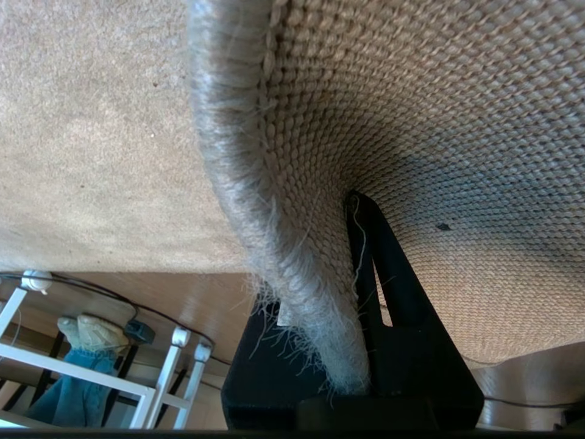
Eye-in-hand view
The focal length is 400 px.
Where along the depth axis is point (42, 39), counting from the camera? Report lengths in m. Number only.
0.240
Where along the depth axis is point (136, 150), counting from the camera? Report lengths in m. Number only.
0.329
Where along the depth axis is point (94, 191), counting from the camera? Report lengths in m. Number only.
0.414
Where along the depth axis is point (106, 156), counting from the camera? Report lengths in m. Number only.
0.347
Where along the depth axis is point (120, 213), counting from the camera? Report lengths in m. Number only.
0.449
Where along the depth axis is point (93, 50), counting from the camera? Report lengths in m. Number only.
0.240
